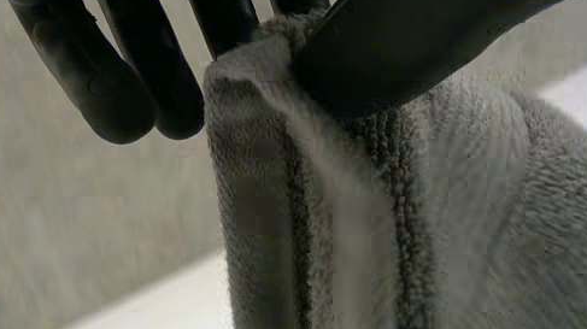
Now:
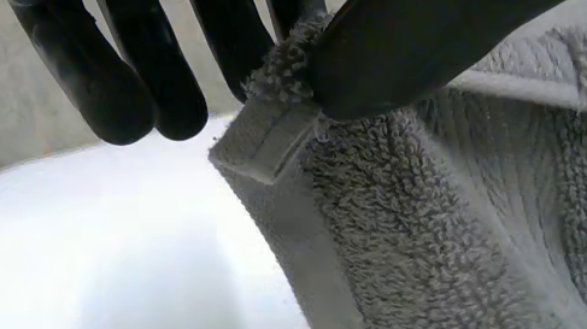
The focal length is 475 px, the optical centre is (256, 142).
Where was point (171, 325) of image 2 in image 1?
out of view
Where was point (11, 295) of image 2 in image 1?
out of view
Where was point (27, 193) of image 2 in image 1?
out of view
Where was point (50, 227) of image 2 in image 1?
out of view
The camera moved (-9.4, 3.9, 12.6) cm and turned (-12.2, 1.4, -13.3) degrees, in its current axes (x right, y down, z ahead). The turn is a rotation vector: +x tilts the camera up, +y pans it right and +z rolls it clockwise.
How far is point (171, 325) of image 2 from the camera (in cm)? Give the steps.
In image 1: out of view, so can't triangulate
Estimated depth ≈ 30.2 cm
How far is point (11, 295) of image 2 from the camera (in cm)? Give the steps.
In image 1: out of view, so can't triangulate
Estimated depth ≈ 36.4 cm
